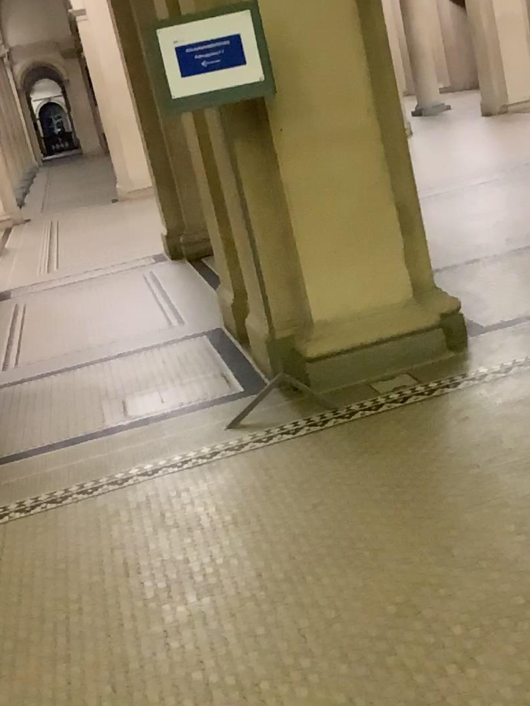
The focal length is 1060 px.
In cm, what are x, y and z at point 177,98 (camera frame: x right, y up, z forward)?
(-39, 112, 462)

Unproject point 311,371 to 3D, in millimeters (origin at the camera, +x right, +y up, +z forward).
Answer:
(214, -83, 4811)

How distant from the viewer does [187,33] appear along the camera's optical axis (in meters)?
4.53

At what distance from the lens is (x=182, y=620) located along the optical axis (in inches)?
124

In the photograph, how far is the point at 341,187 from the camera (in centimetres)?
492

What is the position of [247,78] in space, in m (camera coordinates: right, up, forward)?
(-0.08, 1.20, 4.57)

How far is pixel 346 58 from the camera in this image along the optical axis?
481cm

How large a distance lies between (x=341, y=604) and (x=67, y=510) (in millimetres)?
1553

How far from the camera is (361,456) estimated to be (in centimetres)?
411

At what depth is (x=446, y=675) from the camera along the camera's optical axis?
2569mm

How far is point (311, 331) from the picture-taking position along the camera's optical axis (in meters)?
4.95

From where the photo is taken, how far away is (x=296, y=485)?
13.0 feet

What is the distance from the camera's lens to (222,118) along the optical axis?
4.88 meters
